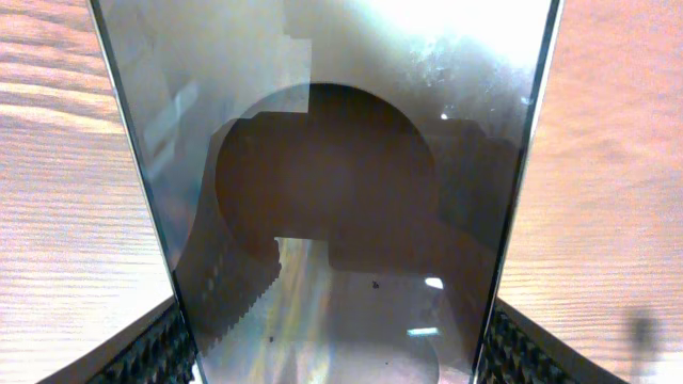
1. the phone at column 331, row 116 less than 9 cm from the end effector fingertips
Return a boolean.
true
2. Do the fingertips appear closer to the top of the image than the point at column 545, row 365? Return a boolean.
true
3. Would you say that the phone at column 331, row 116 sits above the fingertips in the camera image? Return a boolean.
true
